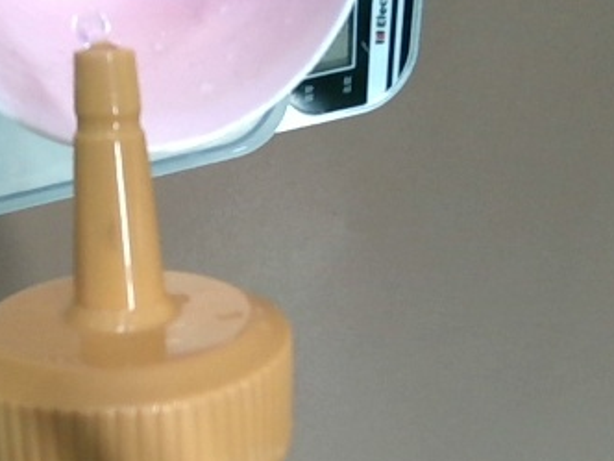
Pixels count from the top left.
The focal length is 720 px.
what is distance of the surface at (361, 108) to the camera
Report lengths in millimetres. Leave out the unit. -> 268
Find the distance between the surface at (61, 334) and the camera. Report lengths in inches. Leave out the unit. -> 3.8
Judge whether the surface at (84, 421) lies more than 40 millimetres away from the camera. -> yes
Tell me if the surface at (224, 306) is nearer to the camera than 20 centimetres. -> yes
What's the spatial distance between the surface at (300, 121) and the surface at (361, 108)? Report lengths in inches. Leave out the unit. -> 0.9
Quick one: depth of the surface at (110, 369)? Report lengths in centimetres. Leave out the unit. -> 9.0
